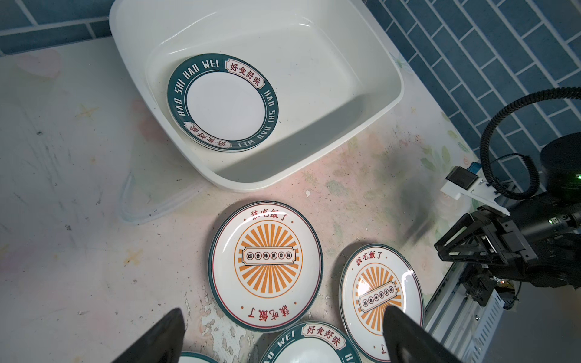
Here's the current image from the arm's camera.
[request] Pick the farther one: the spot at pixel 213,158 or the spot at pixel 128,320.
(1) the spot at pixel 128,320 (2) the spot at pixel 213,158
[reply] (2) the spot at pixel 213,158
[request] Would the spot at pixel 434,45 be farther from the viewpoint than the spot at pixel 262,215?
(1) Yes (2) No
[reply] (1) Yes
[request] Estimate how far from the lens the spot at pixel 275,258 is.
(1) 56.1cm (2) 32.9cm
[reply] (2) 32.9cm
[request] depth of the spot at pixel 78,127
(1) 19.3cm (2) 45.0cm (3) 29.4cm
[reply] (3) 29.4cm
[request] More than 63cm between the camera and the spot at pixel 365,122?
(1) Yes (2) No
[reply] (2) No
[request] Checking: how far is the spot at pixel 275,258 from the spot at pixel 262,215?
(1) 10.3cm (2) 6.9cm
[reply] (2) 6.9cm
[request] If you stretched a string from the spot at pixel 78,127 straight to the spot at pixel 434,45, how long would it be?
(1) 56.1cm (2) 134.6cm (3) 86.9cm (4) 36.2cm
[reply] (3) 86.9cm
